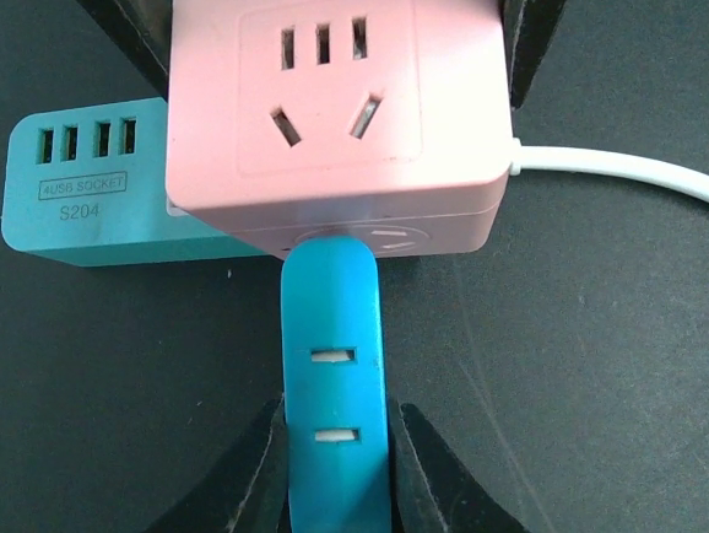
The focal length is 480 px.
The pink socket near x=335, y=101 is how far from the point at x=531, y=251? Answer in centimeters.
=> 10.1cm.
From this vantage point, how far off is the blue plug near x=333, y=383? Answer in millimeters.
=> 77mm.
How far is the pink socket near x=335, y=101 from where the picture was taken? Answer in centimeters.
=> 8.1cm.
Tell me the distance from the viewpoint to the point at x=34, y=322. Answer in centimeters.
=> 18.2cm.
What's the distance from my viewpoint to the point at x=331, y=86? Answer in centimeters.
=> 8.1cm.
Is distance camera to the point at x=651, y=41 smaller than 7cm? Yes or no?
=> No.
